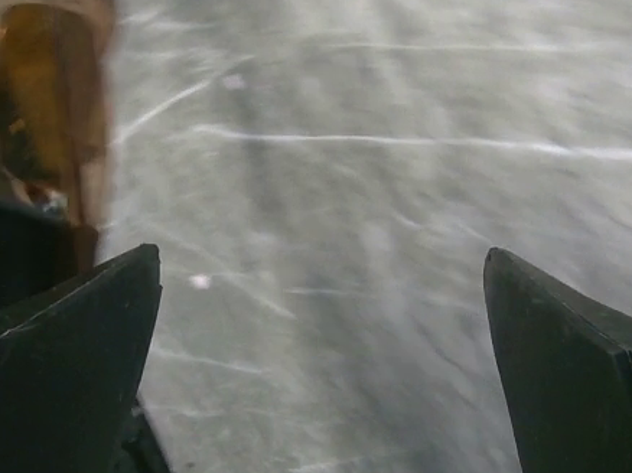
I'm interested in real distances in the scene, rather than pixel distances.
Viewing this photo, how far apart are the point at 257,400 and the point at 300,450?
0.04 meters

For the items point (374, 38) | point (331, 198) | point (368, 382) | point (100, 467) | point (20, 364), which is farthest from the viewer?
point (368, 382)

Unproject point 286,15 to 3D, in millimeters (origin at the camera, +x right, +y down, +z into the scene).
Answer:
(-13, -100, 249)

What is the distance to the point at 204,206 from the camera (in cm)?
29.3

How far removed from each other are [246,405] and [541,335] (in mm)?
239

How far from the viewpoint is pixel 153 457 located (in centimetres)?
35.7

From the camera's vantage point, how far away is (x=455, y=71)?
230 millimetres

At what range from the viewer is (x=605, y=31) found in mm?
206

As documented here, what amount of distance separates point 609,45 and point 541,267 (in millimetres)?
94

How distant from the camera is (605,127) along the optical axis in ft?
0.71

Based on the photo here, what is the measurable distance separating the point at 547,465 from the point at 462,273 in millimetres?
153

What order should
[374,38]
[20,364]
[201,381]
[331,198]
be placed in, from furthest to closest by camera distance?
[201,381] > [331,198] > [374,38] > [20,364]

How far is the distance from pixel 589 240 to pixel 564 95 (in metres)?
0.06

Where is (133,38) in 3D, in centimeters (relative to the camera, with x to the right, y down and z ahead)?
(-9.1, -9.9, 28.0)

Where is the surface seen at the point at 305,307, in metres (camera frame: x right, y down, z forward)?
(-0.005, 0.035, 0.289)

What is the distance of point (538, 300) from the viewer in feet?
0.35

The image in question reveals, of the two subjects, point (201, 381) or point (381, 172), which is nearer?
point (381, 172)

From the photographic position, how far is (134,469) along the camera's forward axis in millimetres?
358

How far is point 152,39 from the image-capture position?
0.906ft

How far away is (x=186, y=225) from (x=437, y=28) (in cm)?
16.0

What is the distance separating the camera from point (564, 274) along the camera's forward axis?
239 mm

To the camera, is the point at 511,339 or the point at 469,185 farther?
the point at 469,185

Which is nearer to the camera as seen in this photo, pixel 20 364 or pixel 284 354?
pixel 20 364
